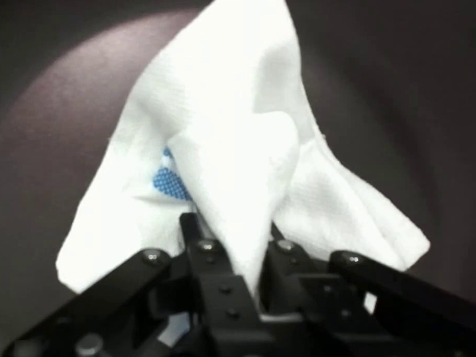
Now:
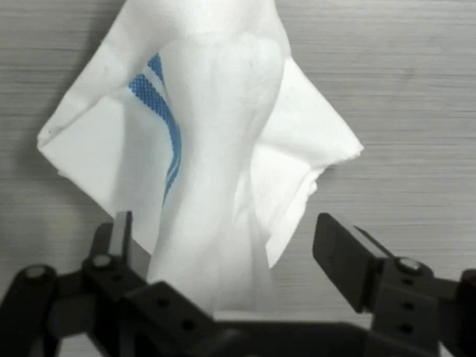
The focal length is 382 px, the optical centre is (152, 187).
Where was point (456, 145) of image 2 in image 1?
out of view
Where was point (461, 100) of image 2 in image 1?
out of view
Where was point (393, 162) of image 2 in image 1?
out of view
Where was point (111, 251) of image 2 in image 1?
on the gripper
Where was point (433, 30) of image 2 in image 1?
out of view
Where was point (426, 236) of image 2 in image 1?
out of view
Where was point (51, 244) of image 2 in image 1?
out of view
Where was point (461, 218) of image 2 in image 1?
out of view
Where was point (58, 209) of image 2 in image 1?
out of view
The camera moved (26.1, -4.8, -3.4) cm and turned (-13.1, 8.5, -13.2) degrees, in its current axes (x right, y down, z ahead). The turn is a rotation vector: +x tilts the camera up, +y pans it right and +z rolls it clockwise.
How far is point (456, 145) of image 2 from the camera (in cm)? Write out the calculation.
Same point in image 1: out of view, so can't triangulate
Estimated depth ~ 23.9 cm
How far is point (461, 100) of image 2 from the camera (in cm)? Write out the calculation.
Same point in image 1: out of view, so can't triangulate
Estimated depth ~ 23.0 cm
